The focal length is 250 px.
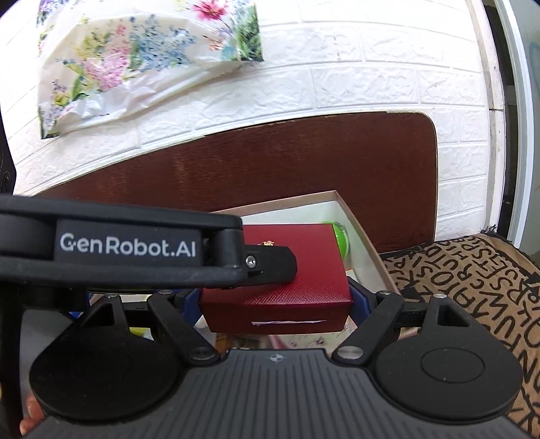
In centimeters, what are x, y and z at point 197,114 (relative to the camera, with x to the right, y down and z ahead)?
(-12.5, -16.7, 35.9)

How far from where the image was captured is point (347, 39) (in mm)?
319

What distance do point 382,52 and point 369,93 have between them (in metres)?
0.083

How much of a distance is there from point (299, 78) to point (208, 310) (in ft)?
1.174

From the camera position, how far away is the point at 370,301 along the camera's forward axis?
0.323ft

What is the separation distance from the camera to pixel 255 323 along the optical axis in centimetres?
11.4

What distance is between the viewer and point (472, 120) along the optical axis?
0.365 metres

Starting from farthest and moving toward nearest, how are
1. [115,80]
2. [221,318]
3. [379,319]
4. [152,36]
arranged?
[115,80], [152,36], [221,318], [379,319]

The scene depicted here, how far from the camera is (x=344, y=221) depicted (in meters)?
0.321

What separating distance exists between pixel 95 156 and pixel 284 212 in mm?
364

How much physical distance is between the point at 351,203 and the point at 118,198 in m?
0.389

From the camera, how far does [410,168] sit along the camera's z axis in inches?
13.95

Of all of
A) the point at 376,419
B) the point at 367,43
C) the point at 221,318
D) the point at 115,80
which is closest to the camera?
the point at 376,419

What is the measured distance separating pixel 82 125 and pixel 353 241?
490 mm

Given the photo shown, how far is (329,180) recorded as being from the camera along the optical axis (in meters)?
0.364

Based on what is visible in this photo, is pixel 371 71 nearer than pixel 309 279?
No

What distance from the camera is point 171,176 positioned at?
362 mm

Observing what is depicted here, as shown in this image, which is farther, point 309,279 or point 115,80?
point 115,80

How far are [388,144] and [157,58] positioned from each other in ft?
1.230

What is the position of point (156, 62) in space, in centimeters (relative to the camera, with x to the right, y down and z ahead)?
(-18.2, -23.8, 29.4)

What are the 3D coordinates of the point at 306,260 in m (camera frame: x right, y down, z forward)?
(0.015, 0.020, 0.126)

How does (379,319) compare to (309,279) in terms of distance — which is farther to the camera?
(309,279)

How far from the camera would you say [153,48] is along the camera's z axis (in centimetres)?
27.6
